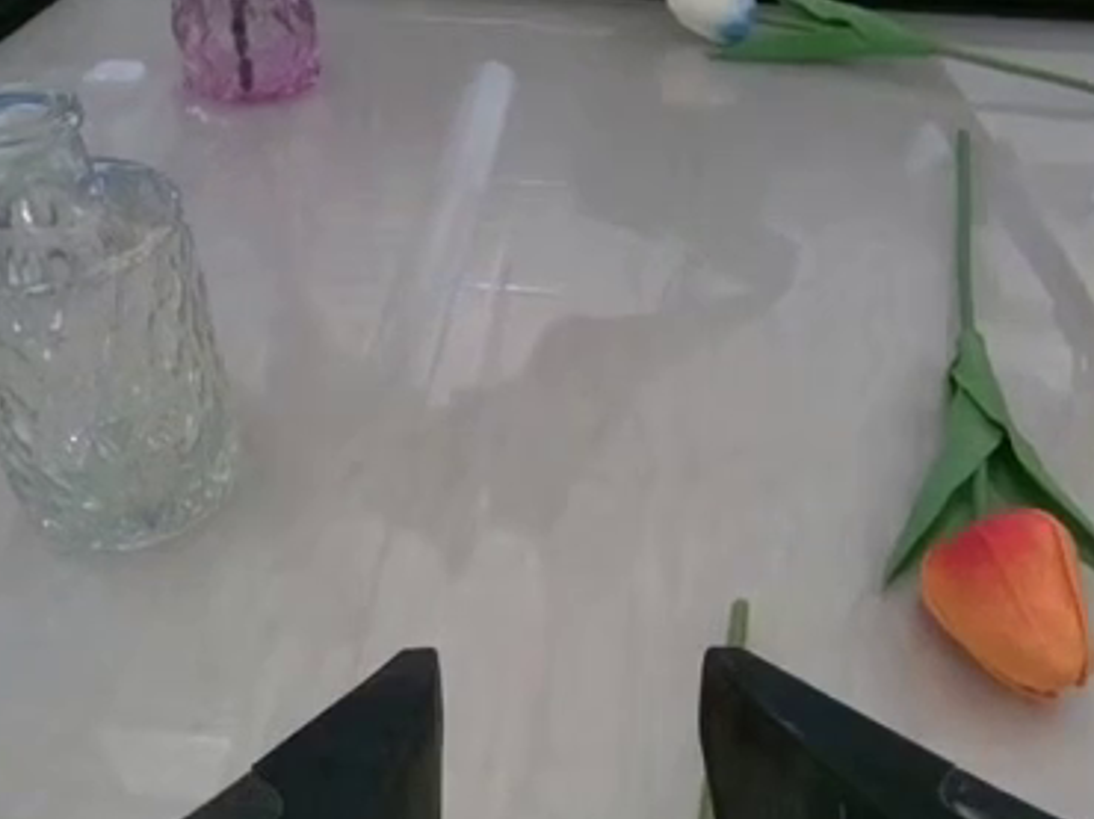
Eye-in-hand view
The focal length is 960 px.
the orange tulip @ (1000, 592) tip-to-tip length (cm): 4.3
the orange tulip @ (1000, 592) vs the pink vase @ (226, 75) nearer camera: orange tulip
